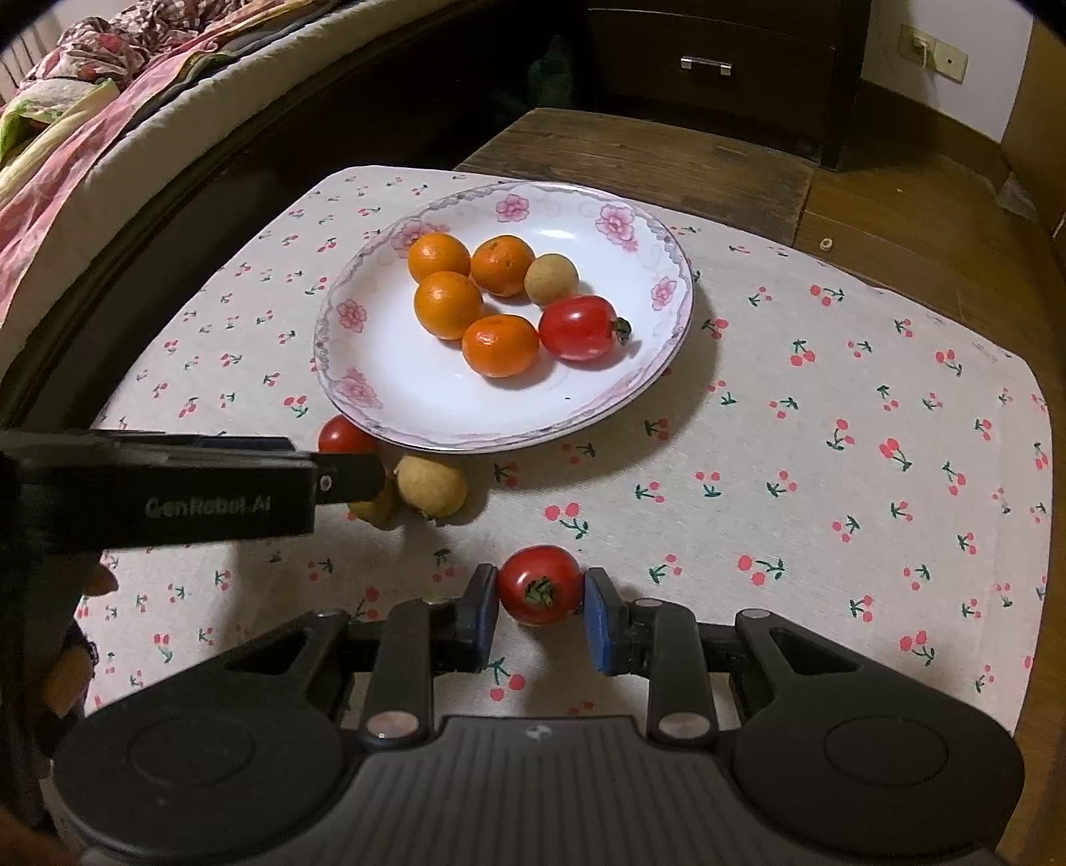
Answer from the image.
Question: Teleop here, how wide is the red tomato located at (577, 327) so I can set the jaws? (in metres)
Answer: About 0.035 m, judging by the image.

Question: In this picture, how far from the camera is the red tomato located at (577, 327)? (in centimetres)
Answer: 21.0 cm.

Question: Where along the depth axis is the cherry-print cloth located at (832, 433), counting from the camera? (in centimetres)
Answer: 19.8 cm or so.

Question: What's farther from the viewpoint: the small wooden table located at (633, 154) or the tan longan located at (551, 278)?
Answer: The small wooden table is the more distant one.

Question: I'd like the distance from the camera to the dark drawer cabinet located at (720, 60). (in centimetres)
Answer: About 62.1 cm.

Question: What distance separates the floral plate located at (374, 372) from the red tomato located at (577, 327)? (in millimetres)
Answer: Approximately 103 mm.

